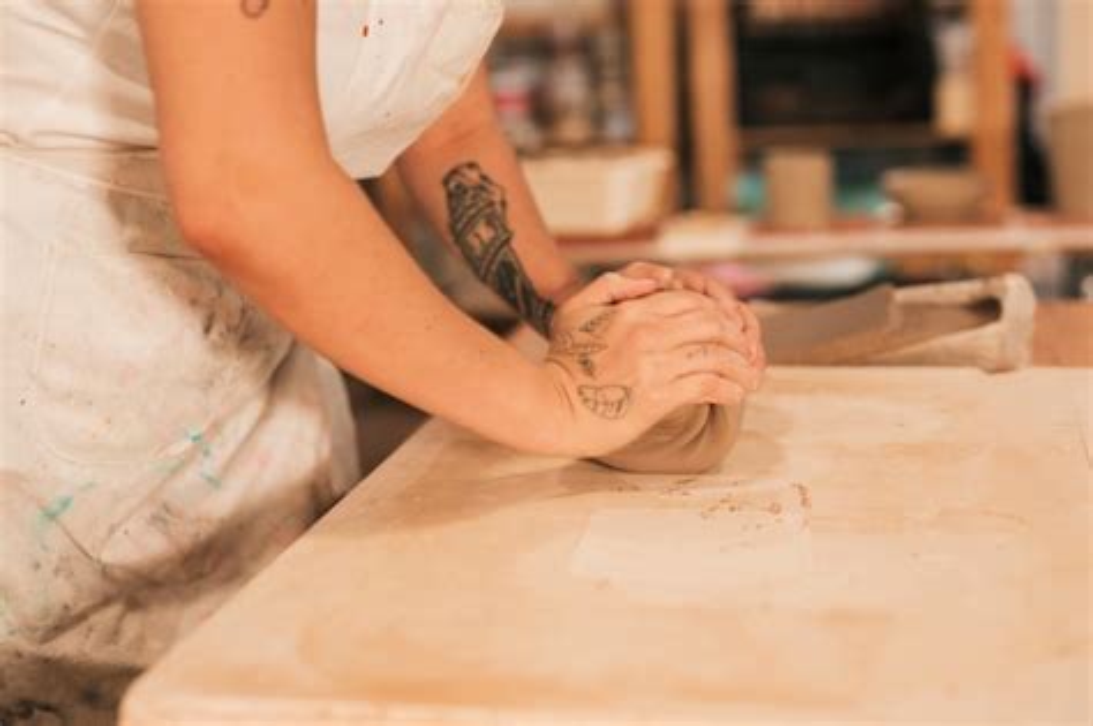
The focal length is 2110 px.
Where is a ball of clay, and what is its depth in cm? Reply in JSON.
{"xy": [681, 441], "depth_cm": 135.4}
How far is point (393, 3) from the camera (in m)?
1.388
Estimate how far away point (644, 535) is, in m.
1.251
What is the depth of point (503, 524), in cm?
128.1
